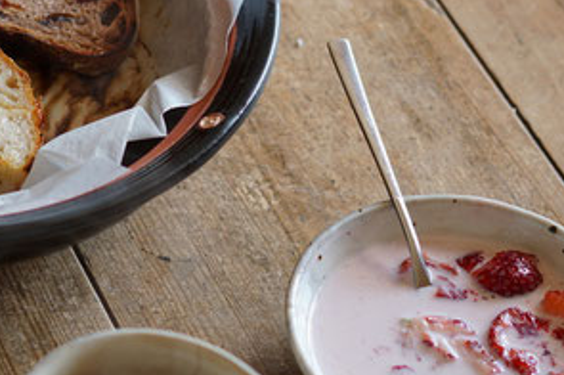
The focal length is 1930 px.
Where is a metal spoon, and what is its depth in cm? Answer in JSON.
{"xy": [379, 152], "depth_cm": 68.6}
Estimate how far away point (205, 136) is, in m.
0.663
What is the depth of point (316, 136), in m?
0.755
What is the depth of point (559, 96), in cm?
77.9
